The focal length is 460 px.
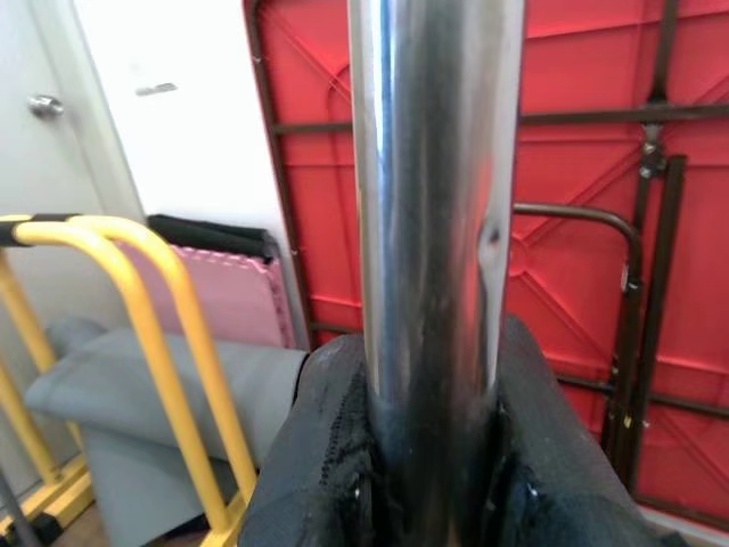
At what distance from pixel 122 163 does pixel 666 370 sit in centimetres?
128.0

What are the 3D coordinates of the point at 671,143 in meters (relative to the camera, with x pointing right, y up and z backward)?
(0.364, 0.150, -0.547)

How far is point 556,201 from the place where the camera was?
0.65m

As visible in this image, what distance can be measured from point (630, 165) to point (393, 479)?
2.069 feet

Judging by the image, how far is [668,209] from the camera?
0.55 m

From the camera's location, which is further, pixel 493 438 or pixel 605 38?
pixel 605 38

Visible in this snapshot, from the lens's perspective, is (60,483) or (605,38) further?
(60,483)

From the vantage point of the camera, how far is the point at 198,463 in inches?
35.26

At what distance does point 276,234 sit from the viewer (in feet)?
3.37

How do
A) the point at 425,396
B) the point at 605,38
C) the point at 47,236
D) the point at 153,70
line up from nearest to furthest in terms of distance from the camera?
the point at 425,396 → the point at 605,38 → the point at 47,236 → the point at 153,70

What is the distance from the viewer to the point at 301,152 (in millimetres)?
835

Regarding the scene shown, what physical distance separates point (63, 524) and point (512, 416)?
1.38 m

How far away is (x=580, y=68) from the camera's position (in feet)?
1.84

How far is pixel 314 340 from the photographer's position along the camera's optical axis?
100.7 centimetres

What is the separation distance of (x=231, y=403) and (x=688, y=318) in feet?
2.45

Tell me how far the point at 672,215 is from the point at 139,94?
109.4 centimetres

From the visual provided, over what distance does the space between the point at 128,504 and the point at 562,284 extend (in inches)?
37.64

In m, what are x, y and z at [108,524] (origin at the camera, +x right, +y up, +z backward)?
(-0.537, -0.536, -0.978)

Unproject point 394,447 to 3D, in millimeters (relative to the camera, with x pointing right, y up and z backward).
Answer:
(4, -25, -64)

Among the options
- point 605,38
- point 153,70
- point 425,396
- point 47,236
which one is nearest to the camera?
point 425,396

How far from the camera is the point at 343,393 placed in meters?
0.07

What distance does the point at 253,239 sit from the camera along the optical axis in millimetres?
1037

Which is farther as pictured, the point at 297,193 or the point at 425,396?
the point at 297,193
